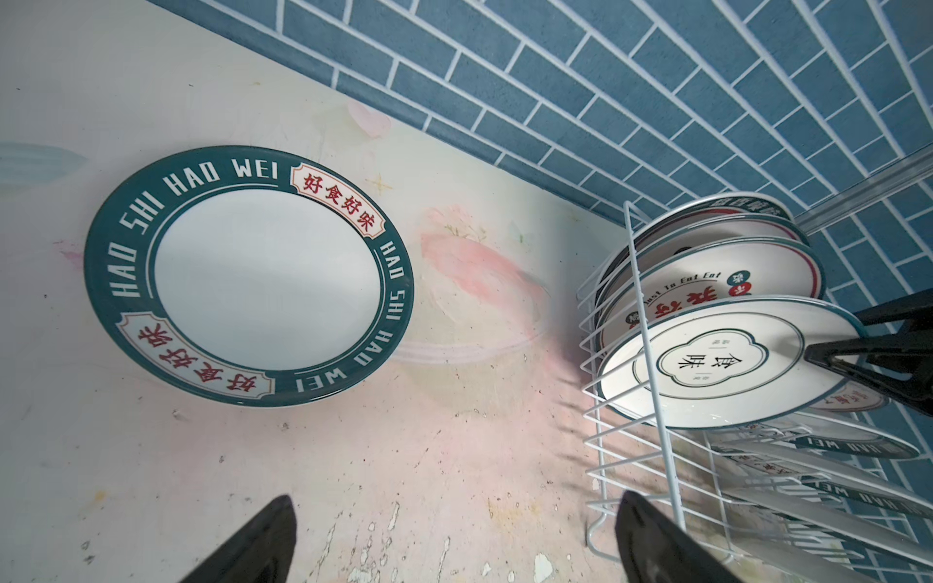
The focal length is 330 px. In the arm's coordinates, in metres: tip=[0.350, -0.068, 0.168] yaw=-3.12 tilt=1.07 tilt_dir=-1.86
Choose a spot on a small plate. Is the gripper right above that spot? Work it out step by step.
Small plate: at (759, 265)
Spot straight below the gripper: (331, 518)
Offset right in the image: about 0.283 m
Offset up in the image: about 0.169 m
Image right, in the arm's axes = (cos(yaw), sin(yaw)) = (cos(-3.12), sin(-3.12)) = (-1.000, -0.022)
Image up, in the arm's axes = (-sin(yaw), cos(yaw)) = (0.022, -1.000)
Move = offset right * image right + offset up * image up = 0.283 * (-1.000, -0.022) + 0.169 * (0.022, -1.000) = (-0.279, -0.175) m
Goal = tip + move = (0.350, -0.068) + (-0.279, -0.175) = (0.071, -0.243) m
Length of the move = sqrt((-0.279)^2 + (-0.175)^2) = 0.329 m
Lined up (within 0.02 m)? 0.329 >= 0.02, so no
